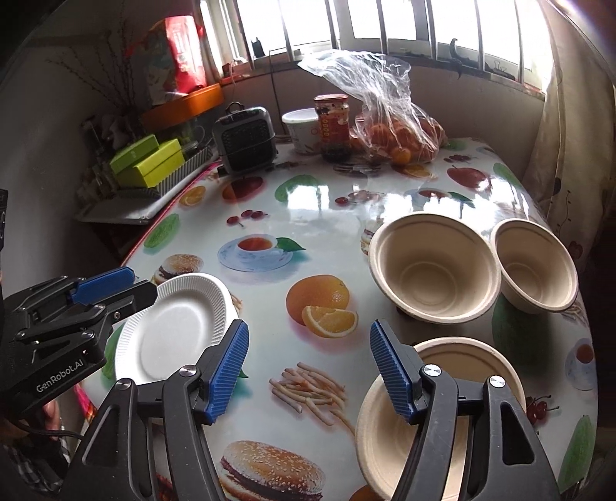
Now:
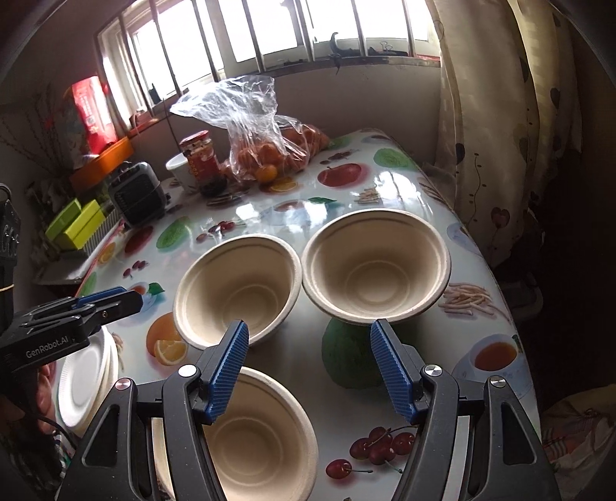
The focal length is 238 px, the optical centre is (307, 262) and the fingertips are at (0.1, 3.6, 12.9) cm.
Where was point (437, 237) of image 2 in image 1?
[570, 259]
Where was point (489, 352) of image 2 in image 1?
[582, 350]
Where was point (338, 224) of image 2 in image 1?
[506, 226]
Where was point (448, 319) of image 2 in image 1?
[563, 320]
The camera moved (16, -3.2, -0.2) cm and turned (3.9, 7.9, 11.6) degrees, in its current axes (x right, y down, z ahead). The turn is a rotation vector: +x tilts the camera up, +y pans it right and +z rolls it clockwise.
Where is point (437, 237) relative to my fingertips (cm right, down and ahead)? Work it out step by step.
Same point in image 1: (570, 259)
Lens distortion: too large to triangulate
Estimated depth ≈ 19.0 cm
Right of the camera ≈ 11.7 cm
Down from the camera ≈ -2.2 cm
From the fingertips = (right, down, depth) − fingertips = (11.7, -2.2, 19.0) − (0.1, 3.6, 12.9) = (11.6, -5.8, 6.1) cm
Would the fingertips close on that exact spot? no
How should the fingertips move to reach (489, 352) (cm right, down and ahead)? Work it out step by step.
Same point in image 1: (582, 350)
Lens distortion: too large to triangulate
Estimated depth ≈ 15.1 cm
Right of the camera ≈ 15.8 cm
Down from the camera ≈ 7.8 cm
From the fingertips = (right, down, depth) − fingertips = (15.8, 7.8, 15.1) − (0.1, 3.6, 12.9) = (15.7, 4.2, 2.2) cm
Would the fingertips close on that exact spot? no
